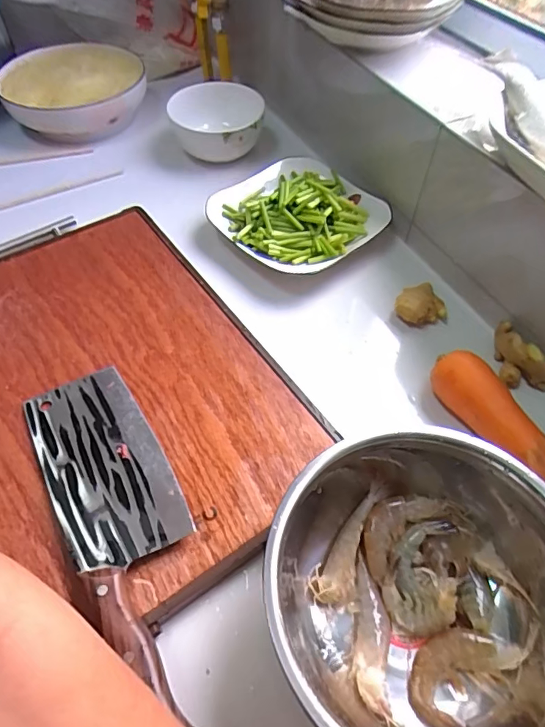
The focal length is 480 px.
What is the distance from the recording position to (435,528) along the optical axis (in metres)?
0.362

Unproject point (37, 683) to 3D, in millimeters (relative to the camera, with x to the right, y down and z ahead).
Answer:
(-97, 133, 200)

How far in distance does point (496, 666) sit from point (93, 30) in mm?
949

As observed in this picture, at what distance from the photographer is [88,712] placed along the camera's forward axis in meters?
0.206

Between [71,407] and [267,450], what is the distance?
6.94 inches

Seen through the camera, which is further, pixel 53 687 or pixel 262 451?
pixel 262 451

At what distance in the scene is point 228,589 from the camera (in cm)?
36.6

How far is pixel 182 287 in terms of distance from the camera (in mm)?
514

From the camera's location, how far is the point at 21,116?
2.253ft

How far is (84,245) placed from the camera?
555 millimetres

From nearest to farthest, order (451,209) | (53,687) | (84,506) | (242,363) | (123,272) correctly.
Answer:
(53,687), (84,506), (242,363), (123,272), (451,209)

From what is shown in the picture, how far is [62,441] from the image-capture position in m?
0.404

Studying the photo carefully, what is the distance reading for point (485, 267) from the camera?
0.524 metres

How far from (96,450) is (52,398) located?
0.076m

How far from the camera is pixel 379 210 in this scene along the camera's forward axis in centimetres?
57.4

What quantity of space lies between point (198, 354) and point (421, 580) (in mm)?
272

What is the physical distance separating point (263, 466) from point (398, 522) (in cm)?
11.4

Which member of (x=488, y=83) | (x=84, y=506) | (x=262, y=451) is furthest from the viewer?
(x=488, y=83)

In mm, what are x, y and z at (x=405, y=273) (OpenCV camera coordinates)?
(160, -108, 579)

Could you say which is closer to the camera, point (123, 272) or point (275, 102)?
point (123, 272)

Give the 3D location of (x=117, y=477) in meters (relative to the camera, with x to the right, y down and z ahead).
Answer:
(-0.123, 0.090, 0.380)

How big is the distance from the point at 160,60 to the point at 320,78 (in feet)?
1.031

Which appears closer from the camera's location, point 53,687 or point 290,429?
point 53,687
